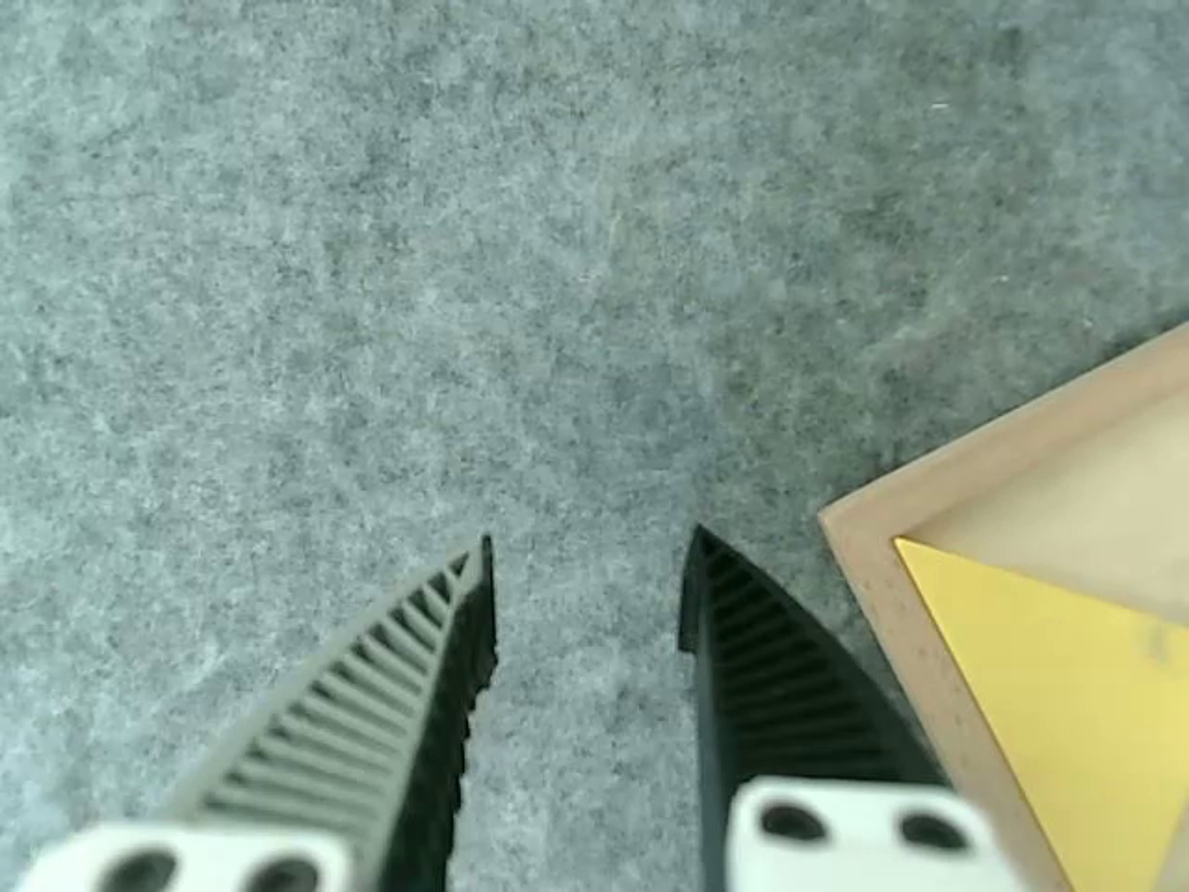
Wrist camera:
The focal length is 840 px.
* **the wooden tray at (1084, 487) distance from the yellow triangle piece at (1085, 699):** 4.1 centimeters
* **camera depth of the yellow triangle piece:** 16.3 centimeters
